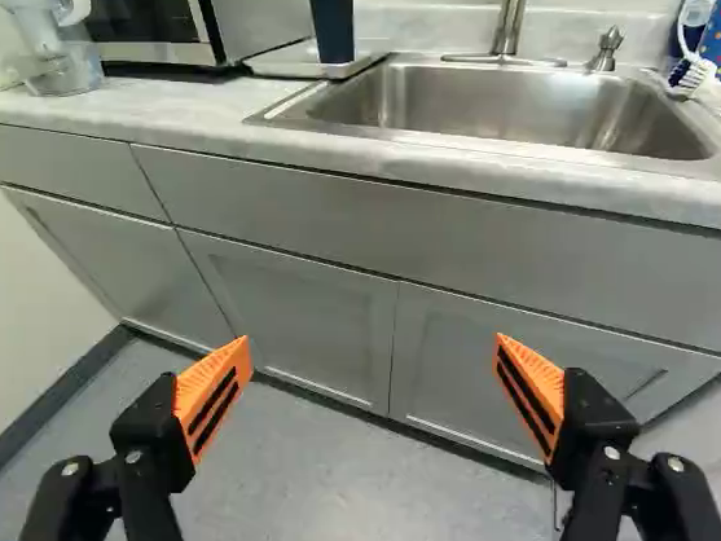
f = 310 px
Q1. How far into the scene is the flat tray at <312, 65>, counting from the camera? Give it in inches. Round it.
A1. Maybe 23 in.

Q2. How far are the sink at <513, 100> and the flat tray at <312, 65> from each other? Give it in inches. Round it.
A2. I'd say 17 in.

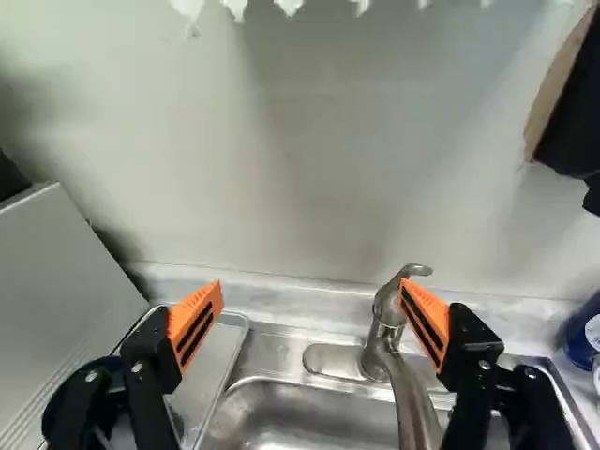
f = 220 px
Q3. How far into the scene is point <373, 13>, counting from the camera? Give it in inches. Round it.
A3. Maybe 8 in.

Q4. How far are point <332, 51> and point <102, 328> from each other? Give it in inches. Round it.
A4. I'd say 22 in.

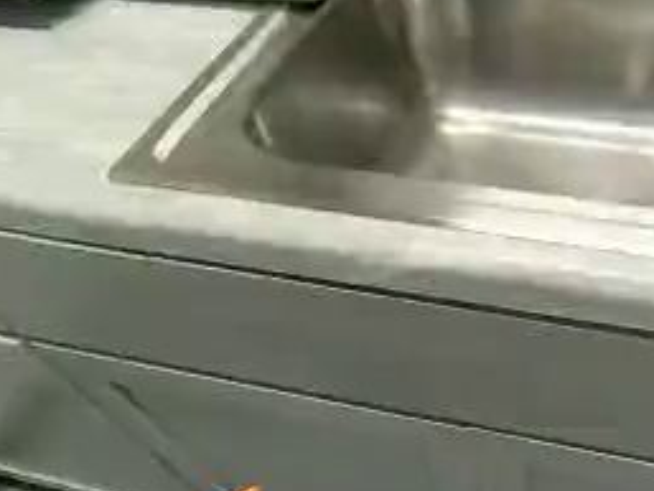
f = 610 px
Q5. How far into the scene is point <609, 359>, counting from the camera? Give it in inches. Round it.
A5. Maybe 14 in.

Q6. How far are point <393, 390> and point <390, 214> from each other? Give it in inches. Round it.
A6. I'd say 6 in.

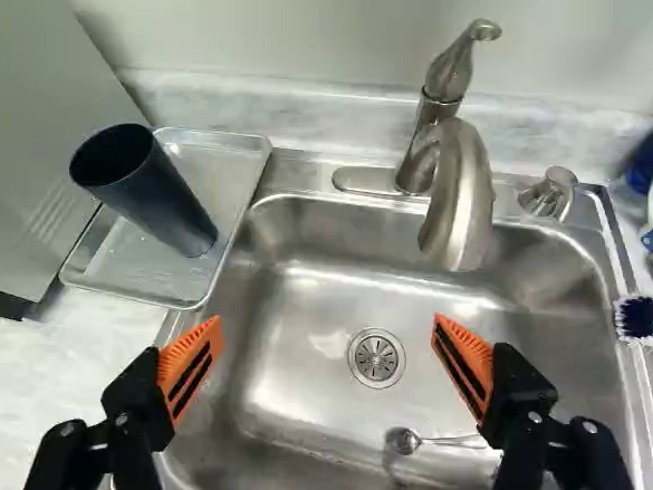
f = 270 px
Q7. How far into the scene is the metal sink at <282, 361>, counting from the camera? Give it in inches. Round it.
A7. Maybe 20 in.

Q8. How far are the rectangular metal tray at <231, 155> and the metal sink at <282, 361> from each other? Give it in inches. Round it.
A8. I'd say 16 in.

